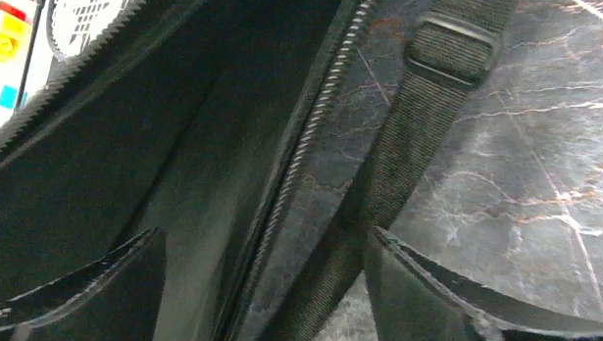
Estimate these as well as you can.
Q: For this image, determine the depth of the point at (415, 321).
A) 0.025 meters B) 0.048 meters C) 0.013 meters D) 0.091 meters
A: D
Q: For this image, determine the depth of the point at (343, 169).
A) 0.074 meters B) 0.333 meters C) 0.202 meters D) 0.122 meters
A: C
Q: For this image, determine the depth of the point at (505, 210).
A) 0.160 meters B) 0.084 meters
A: A
